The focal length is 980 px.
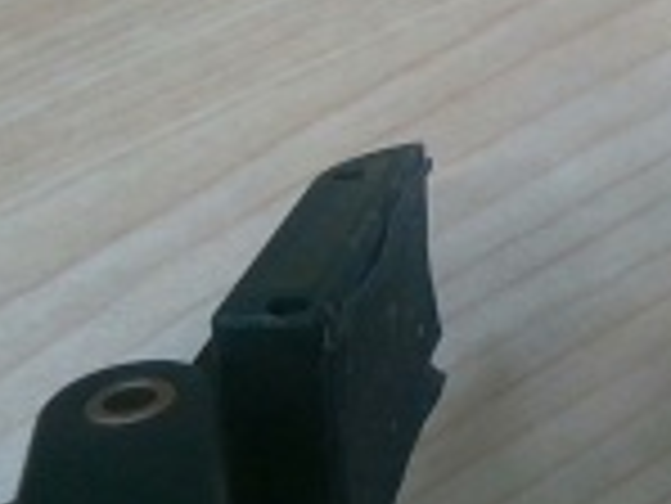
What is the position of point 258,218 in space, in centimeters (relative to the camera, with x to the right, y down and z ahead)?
(-0.9, -0.5, 13.3)

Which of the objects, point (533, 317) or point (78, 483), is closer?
point (78, 483)

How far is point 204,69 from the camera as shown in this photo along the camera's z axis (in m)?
0.14

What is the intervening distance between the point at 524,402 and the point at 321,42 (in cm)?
6.1

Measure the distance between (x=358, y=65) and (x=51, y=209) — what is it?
4.4 centimetres

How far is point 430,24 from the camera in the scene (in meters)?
0.14

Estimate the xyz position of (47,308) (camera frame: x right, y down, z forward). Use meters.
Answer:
(-0.034, 0.007, 0.133)

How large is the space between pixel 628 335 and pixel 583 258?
0.038ft

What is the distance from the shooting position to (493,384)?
11.6 centimetres

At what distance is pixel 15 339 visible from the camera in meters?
0.13

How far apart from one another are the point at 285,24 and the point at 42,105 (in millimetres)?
35

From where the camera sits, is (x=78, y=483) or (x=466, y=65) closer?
(x=78, y=483)

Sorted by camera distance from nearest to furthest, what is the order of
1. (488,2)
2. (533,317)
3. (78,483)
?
(78,483), (533,317), (488,2)

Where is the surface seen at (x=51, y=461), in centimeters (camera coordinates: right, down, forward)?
(-1.7, 1.3, 6.8)

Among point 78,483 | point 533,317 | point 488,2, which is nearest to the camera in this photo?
point 78,483

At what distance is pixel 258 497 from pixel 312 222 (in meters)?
0.02

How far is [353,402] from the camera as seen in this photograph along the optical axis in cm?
7.6

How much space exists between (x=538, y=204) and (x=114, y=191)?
0.06 meters

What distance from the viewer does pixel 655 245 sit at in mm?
119

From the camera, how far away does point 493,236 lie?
12.4cm

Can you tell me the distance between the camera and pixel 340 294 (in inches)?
2.96

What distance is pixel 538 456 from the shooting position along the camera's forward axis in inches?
4.37
